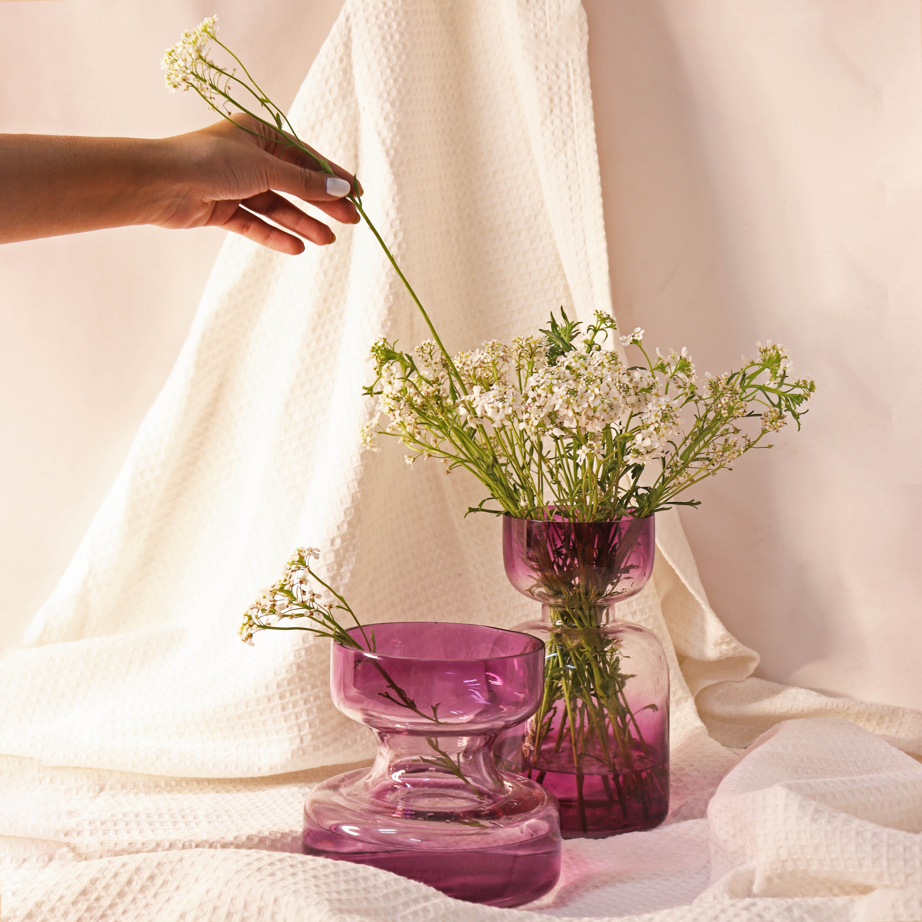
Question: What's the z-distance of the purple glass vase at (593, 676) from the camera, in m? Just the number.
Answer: 1.149

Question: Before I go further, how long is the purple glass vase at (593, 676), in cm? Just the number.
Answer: 25.0

